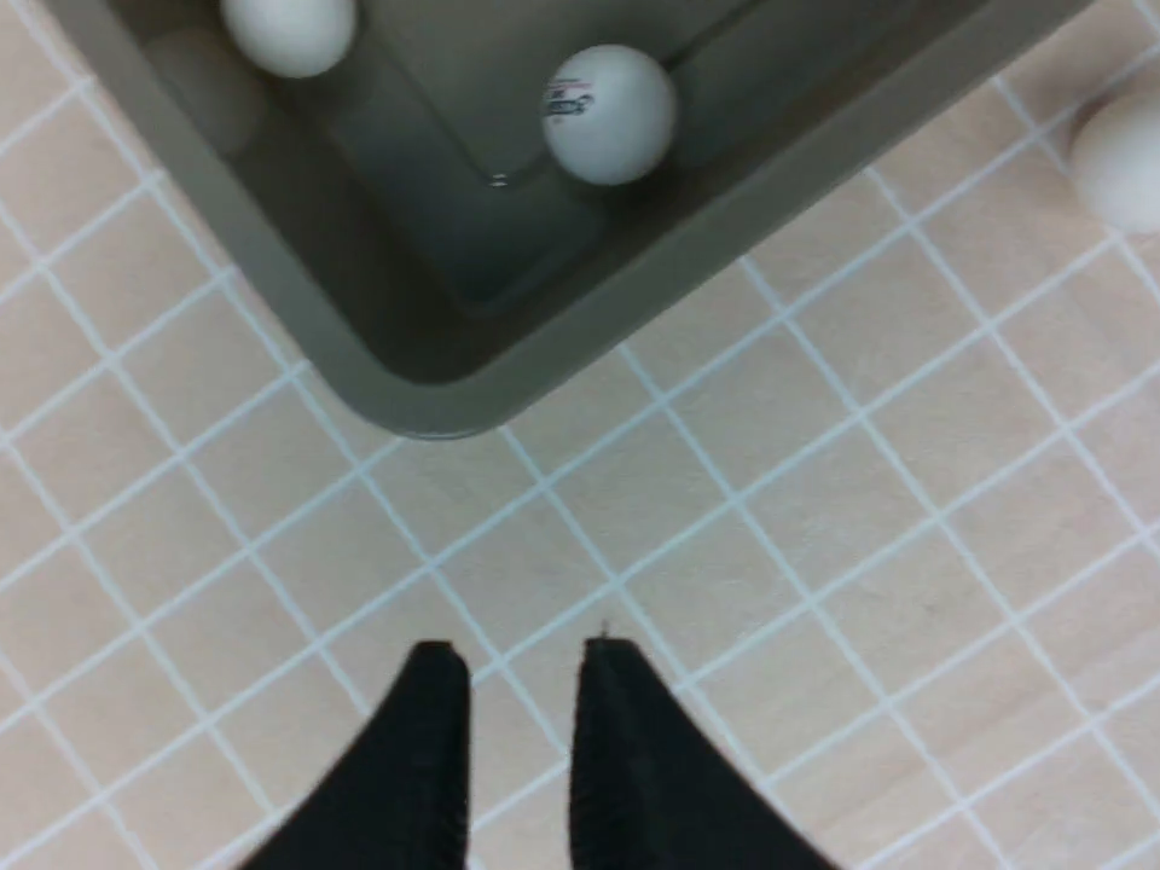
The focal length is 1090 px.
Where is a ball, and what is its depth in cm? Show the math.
Pixel: (608, 106)
Edge pixels: (544, 115), (676, 115)
Size in pixels = 676 − 544 = 132 px
True size ≈ 3.9 cm
Depth = focal length × true size / size in pixels = 1090 × 3.9 / 132 = 32.2 cm
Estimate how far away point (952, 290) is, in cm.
34.2
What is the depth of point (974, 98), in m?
0.34
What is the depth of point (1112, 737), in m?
0.34
